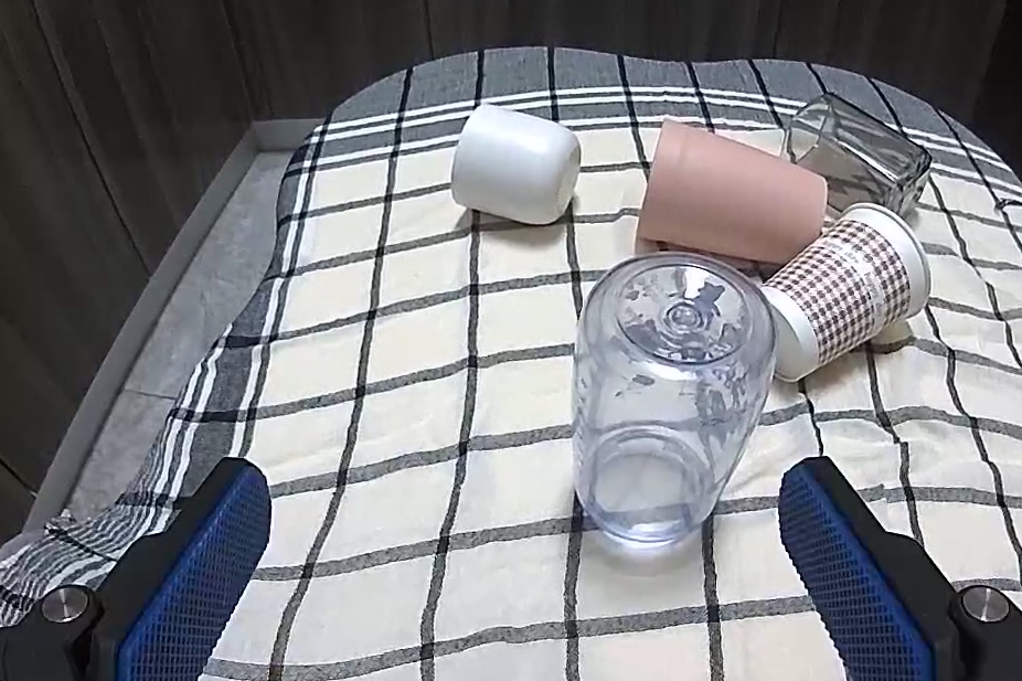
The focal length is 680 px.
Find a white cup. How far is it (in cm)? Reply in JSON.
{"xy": [517, 166], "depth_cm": 39.4}
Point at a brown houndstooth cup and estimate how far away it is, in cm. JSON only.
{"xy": [848, 293], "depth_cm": 31.4}
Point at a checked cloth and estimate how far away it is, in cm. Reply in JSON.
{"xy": [423, 635], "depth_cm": 25.1}
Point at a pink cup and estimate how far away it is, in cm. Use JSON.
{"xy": [732, 204], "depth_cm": 36.8}
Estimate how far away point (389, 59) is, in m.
1.150
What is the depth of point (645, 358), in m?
0.205
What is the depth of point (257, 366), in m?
0.355
